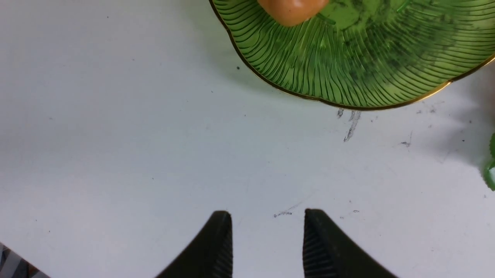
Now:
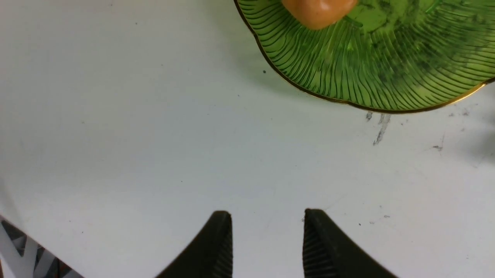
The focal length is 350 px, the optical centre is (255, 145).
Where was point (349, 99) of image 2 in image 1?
[320, 96]
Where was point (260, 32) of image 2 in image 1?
[233, 27]
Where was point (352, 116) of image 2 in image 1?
[324, 113]
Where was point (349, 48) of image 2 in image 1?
[321, 45]
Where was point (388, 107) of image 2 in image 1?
[358, 104]
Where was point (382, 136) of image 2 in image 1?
[353, 133]
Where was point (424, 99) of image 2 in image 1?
[393, 96]
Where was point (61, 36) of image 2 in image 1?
[27, 28]
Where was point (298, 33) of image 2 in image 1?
[272, 29]
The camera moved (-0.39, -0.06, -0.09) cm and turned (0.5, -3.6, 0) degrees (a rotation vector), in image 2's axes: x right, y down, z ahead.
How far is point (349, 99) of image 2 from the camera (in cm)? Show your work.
Same point in image 1: (320, 96)
Lens distortion: small
With the camera's turn undone = (320, 96) rotated by (-0.5, 3.6, 0) degrees = (343, 98)
Parallax in x = 343 - 349 = -6 px, too small to triangulate
Depth ~ 27.8 cm
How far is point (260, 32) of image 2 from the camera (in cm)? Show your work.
Same point in image 1: (233, 27)
Lens distortion: small
With the camera's turn undone = (233, 27) rotated by (-0.5, 3.6, 0) degrees = (255, 31)
Parallax in x = 255 - 260 = -5 px, too small to triangulate
Depth ~ 29.2 cm
